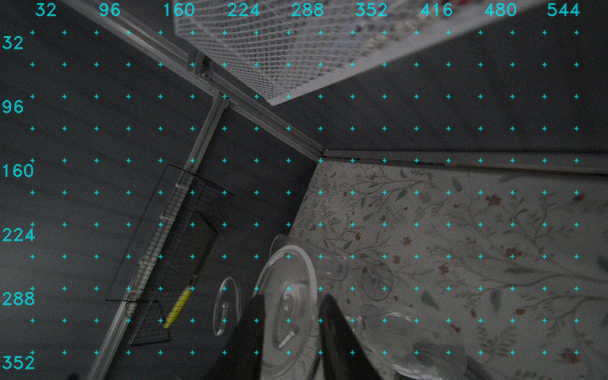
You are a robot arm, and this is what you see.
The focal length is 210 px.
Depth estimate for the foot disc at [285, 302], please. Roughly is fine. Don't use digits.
Fourteen centimetres
